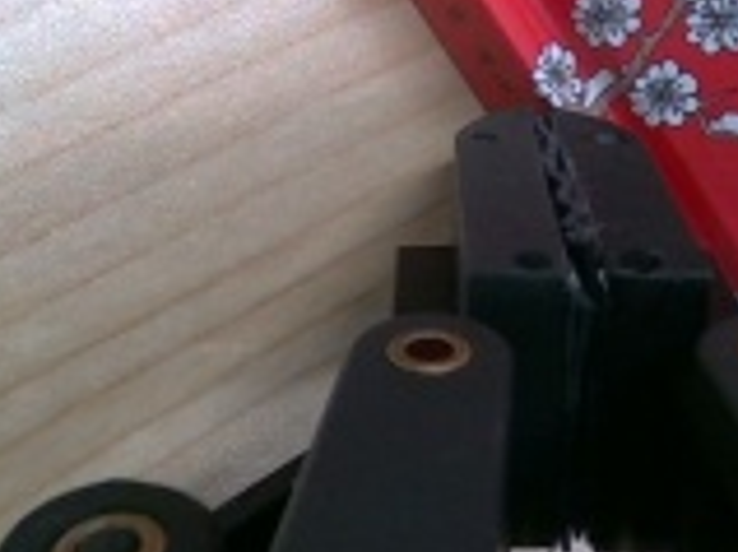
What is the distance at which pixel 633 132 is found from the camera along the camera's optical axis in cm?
10.0

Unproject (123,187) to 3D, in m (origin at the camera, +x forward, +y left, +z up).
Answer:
(0.095, 0.023, 0.008)

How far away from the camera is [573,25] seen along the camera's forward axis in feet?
0.32

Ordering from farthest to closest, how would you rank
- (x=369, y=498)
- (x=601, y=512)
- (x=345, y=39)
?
1. (x=345, y=39)
2. (x=601, y=512)
3. (x=369, y=498)

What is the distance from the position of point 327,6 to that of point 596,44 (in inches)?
1.13

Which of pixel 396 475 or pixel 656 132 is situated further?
pixel 656 132

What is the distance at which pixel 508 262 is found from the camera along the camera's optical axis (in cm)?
7.5

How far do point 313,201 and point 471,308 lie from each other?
0.108ft

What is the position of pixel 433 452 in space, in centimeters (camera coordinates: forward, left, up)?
(6.2, -0.4, -1.0)

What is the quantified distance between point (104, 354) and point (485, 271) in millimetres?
39

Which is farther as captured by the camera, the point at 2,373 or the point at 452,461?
the point at 2,373

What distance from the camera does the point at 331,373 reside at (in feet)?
0.34

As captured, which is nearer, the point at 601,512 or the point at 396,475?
the point at 396,475

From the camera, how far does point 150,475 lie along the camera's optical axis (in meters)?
0.10

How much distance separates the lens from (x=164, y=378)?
0.316 feet

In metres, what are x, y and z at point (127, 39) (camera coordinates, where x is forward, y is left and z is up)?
(0.096, 0.023, 0.023)

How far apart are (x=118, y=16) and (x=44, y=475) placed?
0.04 meters

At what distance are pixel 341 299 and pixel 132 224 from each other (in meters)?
0.02

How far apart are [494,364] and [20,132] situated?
4.9 centimetres

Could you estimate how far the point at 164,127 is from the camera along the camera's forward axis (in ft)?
0.32

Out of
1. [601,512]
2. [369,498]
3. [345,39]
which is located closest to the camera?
[369,498]

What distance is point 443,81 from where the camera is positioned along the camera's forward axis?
4.05 inches

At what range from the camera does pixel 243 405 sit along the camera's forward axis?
0.326ft
